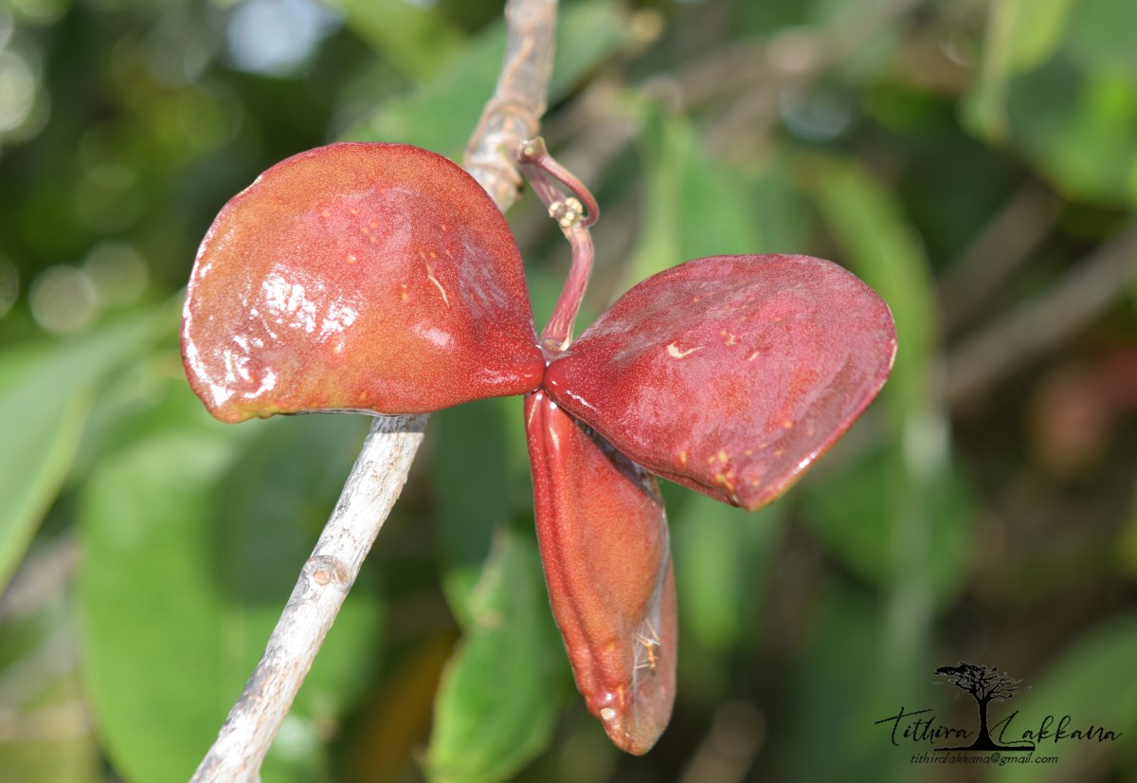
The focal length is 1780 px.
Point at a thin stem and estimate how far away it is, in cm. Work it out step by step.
Location: (572, 230)
Edge pixels: (542, 139), (568, 346)
Apparent span = √((568 − 542)² + (346 − 139)²) = 209 px
Physical span ≈ 1.8 cm
Distance from the camera = focal length × physical span / apparent span = 1780 × 1.8 / 209 = 15.3 cm
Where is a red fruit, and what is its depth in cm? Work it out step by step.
Location: (359, 290)
Edge pixels: (186, 304), (523, 277)
Apparent span = √((523 − 186)² + (304 − 277)²) = 338 px
Physical span ≈ 2.8 cm
Distance from the camera = focal length × physical span / apparent span = 1780 × 2.8 / 338 = 14.7 cm
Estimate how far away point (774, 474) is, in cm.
14.3
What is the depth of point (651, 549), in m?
0.157
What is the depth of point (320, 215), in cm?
14.8
